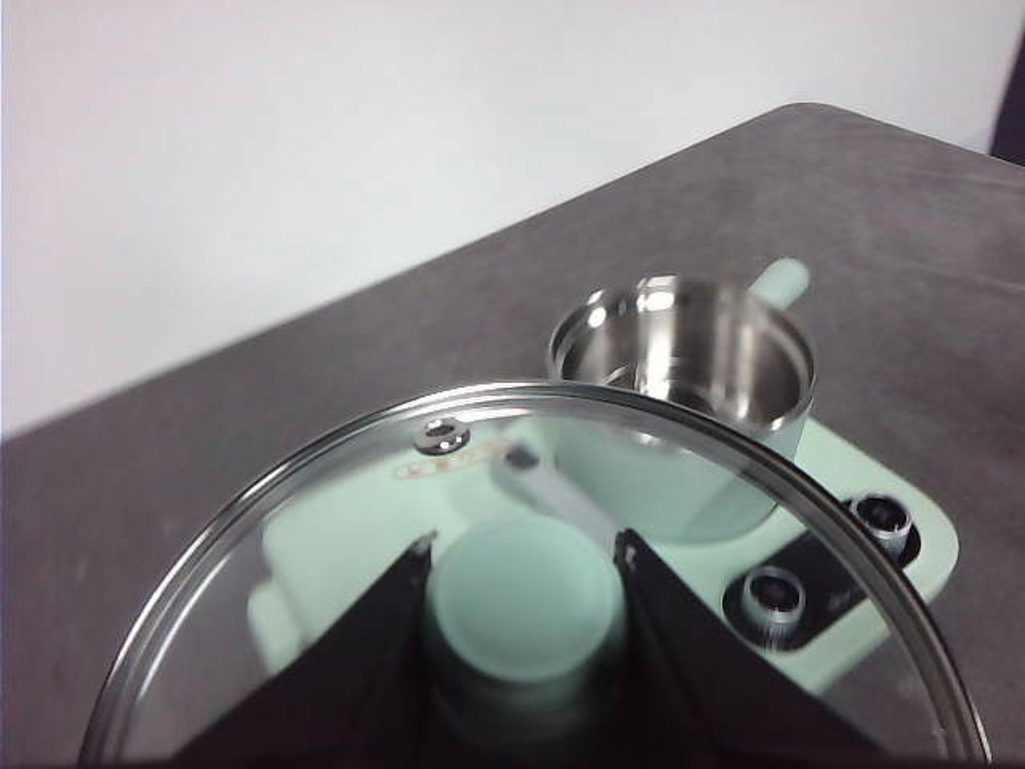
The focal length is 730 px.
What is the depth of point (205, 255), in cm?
65.5
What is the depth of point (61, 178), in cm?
55.9
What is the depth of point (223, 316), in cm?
69.7
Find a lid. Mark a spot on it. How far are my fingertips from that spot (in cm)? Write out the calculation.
Where the fingertips would meet: at (530, 559), depth: about 12.3 cm
Lid: at (492, 561), depth: about 10.9 cm
Ahead = object depth - fingertip depth = 10.9 - 12.3 = -1.4 cm
Right of the fingertips: about -0.6 cm
Down from the fingertips: about -0.3 cm
Total distance = sqrt(ahead^2 + right^2 + down^2) = sqrt((-1.4)^2 + (-0.6)^2 + (-0.3)^2) = 1.6 cm
